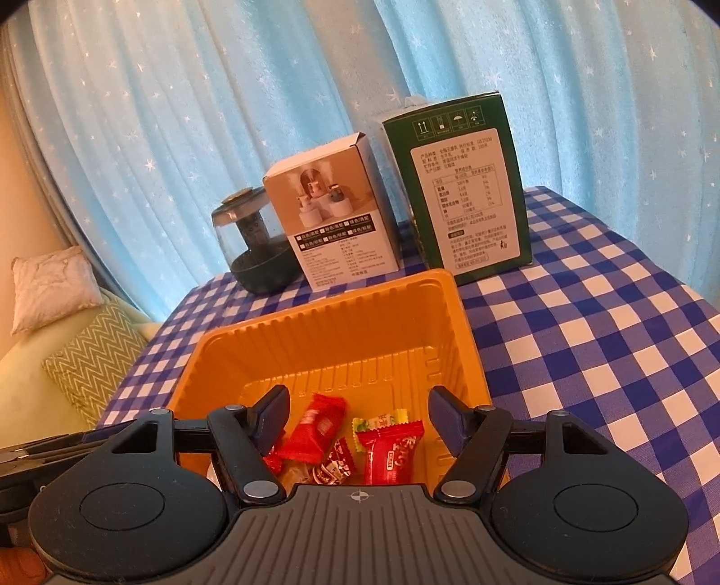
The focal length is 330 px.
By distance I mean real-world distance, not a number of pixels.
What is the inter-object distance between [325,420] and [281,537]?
0.219 m

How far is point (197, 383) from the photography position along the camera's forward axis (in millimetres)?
309

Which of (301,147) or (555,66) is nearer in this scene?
(555,66)

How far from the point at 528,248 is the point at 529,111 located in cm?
33.1

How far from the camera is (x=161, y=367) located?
474 millimetres

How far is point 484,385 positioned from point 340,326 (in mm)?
161

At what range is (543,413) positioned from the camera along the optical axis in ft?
0.728

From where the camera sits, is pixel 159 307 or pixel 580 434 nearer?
pixel 580 434

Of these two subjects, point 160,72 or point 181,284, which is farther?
point 181,284

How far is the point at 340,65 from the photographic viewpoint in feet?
1.549

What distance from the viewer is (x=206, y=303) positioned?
2.027 feet

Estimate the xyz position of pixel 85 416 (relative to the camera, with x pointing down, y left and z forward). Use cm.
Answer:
(39.0, 100.8, 89.2)

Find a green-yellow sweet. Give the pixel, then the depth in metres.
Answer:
(380, 421), 0.251 metres

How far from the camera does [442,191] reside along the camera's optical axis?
1.055ft

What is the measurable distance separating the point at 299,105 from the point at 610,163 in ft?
2.222

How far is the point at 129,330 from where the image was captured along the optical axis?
3.462 ft

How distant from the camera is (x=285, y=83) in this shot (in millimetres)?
602

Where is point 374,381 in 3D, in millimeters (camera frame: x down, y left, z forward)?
(65, -15, 308)
